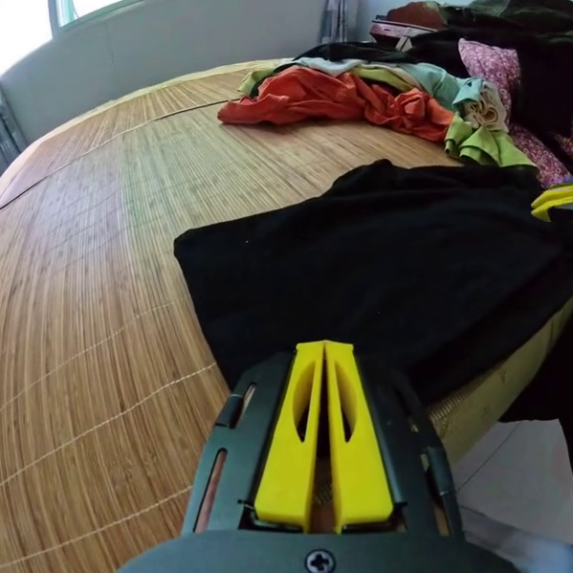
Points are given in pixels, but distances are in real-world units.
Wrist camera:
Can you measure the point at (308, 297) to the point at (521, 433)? 94.3 cm
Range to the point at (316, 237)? 24.3 cm
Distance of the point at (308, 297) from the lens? 20.4 cm
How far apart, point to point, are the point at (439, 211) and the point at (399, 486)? 29.4 cm
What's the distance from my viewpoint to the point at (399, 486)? 5.3 cm
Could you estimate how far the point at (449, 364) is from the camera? 16.6 cm
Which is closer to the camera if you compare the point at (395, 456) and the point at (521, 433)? The point at (395, 456)
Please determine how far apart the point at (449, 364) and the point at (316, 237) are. 15.3 cm
